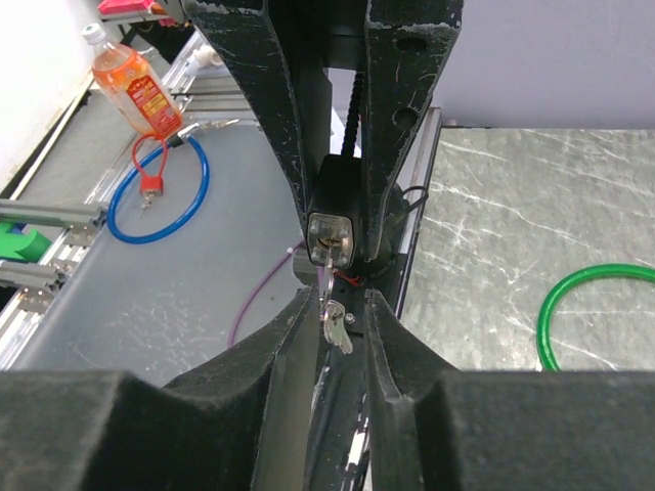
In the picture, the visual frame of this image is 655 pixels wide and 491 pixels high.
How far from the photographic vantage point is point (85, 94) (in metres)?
2.753

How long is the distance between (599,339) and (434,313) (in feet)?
0.563

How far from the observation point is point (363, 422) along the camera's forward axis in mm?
457

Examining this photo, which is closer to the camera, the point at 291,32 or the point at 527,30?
the point at 291,32

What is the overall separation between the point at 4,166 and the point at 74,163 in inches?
13.67

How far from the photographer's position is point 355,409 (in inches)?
18.38

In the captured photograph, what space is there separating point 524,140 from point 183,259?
0.520 meters

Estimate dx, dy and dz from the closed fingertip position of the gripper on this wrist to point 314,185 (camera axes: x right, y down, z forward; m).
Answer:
(-0.009, -0.041, 0.022)

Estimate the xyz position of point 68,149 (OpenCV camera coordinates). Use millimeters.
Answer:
(-1378, -510, 2442)

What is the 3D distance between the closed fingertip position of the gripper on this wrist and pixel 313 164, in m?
0.053

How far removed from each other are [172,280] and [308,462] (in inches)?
12.65

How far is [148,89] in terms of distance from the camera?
76.6cm

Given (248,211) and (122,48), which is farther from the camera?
(122,48)

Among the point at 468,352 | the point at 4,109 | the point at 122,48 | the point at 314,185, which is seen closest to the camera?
the point at 314,185

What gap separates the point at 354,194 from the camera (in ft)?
0.525

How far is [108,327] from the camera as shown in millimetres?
620

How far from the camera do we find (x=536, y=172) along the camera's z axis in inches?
22.80

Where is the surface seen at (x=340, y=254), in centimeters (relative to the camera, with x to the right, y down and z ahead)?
(0.5, 0.3, 16.9)

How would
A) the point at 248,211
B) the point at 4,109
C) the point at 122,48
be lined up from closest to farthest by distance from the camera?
the point at 248,211 < the point at 122,48 < the point at 4,109

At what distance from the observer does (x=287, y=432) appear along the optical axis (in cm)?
8.8

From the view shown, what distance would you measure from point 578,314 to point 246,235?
0.438 meters

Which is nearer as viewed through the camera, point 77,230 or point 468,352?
point 468,352

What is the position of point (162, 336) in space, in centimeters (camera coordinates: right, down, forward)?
(-21.2, 11.7, 58.7)

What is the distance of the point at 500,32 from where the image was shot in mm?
562

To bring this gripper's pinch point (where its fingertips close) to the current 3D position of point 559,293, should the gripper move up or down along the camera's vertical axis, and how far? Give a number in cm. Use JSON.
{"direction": "down", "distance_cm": 3.4}

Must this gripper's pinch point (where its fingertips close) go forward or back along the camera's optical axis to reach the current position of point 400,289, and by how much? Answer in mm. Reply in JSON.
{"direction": "forward", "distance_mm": 381}

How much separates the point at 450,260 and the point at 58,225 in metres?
0.646
